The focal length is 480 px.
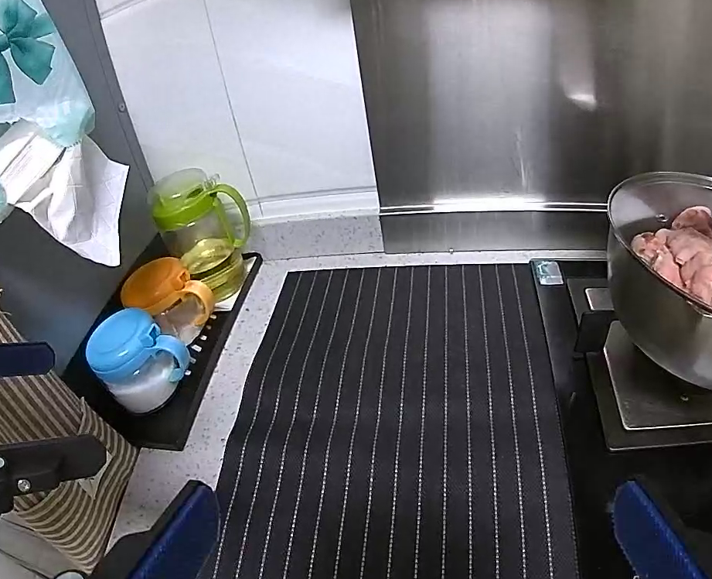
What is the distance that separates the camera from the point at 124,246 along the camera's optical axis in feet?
1.77

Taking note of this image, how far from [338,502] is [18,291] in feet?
1.16

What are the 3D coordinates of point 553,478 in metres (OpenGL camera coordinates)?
(0.159, -0.151, -0.340)

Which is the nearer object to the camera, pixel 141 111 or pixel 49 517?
pixel 49 517

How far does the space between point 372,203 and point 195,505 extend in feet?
1.70

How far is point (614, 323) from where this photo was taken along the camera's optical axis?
1.443 feet

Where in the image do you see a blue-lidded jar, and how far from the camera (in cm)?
(134, 359), 43.0 cm

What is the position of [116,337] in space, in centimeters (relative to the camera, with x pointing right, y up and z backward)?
(-24.6, -4.2, -44.2)

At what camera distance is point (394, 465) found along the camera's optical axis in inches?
15.00

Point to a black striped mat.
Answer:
(404,461)

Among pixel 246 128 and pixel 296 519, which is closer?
pixel 296 519

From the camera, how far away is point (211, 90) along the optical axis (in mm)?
506

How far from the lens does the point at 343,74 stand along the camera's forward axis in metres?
0.48

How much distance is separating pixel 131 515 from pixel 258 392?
7.12 inches

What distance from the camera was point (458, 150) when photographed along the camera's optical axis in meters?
0.53

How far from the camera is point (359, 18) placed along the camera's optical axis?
0.44 meters

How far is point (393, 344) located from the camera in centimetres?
49.1

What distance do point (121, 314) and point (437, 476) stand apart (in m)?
0.36

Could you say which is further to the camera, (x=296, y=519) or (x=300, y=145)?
(x=300, y=145)
